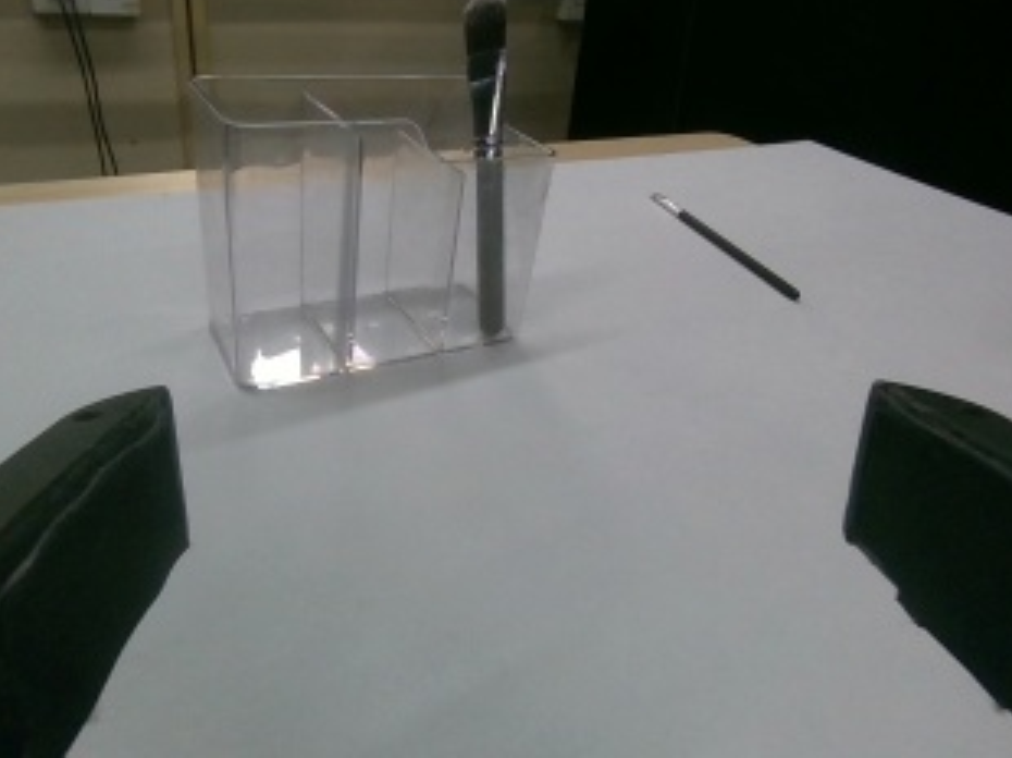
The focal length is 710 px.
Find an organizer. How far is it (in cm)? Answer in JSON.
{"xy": [341, 171], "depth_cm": 23.4}
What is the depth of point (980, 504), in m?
0.073
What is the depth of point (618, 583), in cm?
21.4
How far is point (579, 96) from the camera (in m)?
1.484
